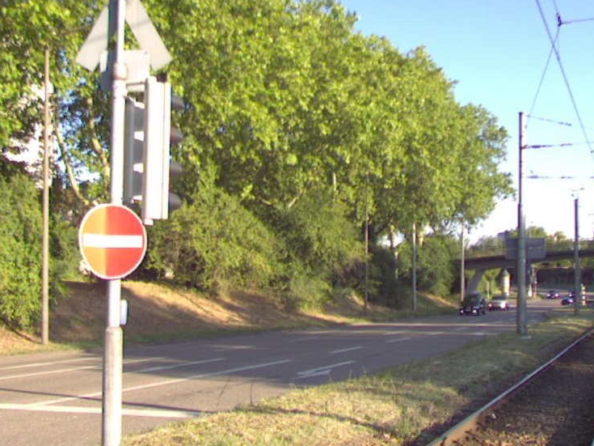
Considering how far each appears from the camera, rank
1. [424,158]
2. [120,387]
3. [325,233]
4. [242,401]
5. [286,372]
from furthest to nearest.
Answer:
[424,158] > [325,233] > [286,372] > [120,387] > [242,401]

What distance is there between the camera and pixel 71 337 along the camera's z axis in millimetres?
28264

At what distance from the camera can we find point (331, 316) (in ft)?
173

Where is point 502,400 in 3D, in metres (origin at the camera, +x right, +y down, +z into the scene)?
(3.21, 2.71, 12.74)

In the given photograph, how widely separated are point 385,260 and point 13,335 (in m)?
47.2

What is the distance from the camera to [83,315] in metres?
31.9

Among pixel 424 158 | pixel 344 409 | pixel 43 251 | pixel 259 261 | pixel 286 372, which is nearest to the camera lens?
pixel 344 409

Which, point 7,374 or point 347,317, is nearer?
point 7,374

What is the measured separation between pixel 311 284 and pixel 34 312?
28.4 m

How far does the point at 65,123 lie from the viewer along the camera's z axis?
128 ft

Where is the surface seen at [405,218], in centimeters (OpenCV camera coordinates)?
(909, -32, 6934)

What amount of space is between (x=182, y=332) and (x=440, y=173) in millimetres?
38102

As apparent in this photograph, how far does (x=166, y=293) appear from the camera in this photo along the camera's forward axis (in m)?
40.8

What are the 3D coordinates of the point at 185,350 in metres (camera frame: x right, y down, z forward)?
(-3.61, 3.97, 25.59)

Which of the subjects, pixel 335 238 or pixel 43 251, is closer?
pixel 43 251

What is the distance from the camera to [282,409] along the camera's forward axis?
10.0 metres

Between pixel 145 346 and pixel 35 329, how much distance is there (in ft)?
12.6

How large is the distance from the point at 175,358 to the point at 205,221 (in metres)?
20.0

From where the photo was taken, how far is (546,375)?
54.5ft

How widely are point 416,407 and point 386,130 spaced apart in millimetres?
35326

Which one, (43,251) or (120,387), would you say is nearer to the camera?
(120,387)

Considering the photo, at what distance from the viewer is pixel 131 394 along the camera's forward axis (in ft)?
43.0

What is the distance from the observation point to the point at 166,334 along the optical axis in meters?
31.5
